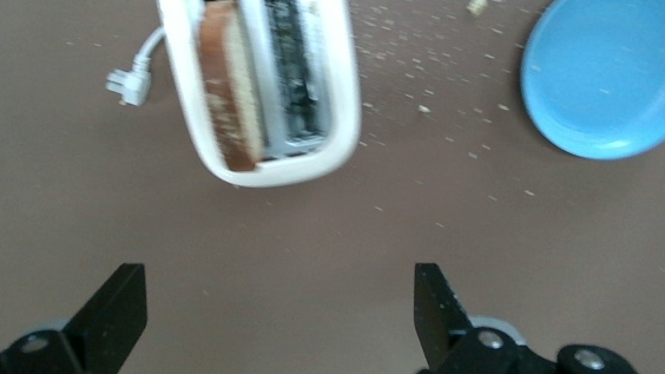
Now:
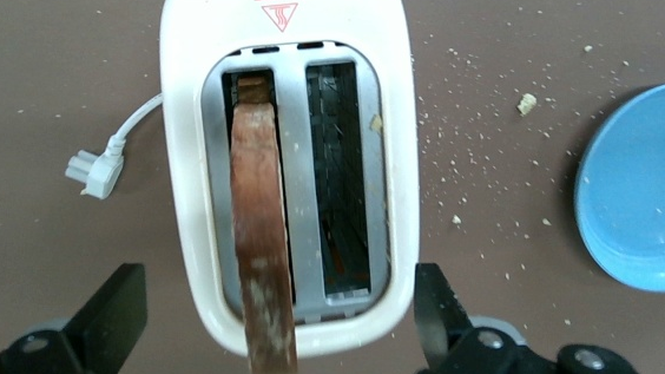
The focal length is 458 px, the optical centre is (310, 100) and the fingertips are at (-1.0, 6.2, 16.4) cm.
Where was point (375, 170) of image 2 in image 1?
[316, 43]
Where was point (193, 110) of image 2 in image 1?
[179, 6]
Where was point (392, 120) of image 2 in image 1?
[324, 4]
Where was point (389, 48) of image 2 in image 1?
out of view
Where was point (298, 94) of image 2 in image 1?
out of view
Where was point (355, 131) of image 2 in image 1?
[300, 17]
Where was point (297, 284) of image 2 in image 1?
[267, 132]
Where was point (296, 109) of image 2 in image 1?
[253, 1]
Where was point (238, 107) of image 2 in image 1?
[209, 1]
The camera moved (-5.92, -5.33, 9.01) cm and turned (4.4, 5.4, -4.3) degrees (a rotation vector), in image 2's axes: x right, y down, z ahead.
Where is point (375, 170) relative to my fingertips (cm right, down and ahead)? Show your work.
Same point in image 1: (316, 43)
Lens distortion: small
With the camera's turn undone = (316, 43) rotated by (-4.4, -5.4, 4.3) degrees = (276, 77)
Parallax in x = 276 - 375 = -99 px
Pixels from centre = 276 - 310 = -34 px
Depth = (focal length · move right - pixels from centre · move ahead) / parallax = (458 · (-5.92) - (-34) · 9.01) / (-99) = (-2711.36 - (-306.34)) / (-99) = -2405.02 / (-99) = 24.3 cm
Right of the camera = (x - centre x) · depth / focal length = (375 - 310) · 24.3 / 458 = 3.4 cm
Down from the camera = (y - centre y) · depth / focal length = (170 - 100) · 24.3 / 458 = 3.7 cm
From the fingertips = (right, down, depth) - fingertips = (3.4, 3.7, 24.3) - (-1.0, 6.2, 16.4) = (4.4, -2.5, 7.9) cm
Between the fingers? no
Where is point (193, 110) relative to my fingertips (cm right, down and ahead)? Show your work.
Same point in image 1: (179, 6)
Lens distortion: small
With the camera's turn undone = (179, 6) rotated by (-4.4, -5.4, 4.3) degrees = (139, 28)
Parallax in y = 28 - 110 = -82 px
Pixels from centre = 28 - 100 = -72 px
Depth = (focal length · move down - pixels from centre · move ahead) / parallax = (458 · (-5.33) - (-72) · 9.01) / (-82) = (-2441.14 - (-648.72)) / (-82) = -1792.42 / (-82) = 21.9 cm
Right of the camera = (x - centre x) · depth / focal length = (193 - 310) · 21.9 / 458 = -5.6 cm
Down from the camera = (y - centre y) · depth / focal length = (110 - 100) · 21.9 / 458 = 0.5 cm
From the fingertips = (right, down, depth) - fingertips = (-5.6, 0.5, 21.9) - (-1.0, 6.2, 16.4) = (-4.6, -5.7, 5.5) cm
Between the fingers? no
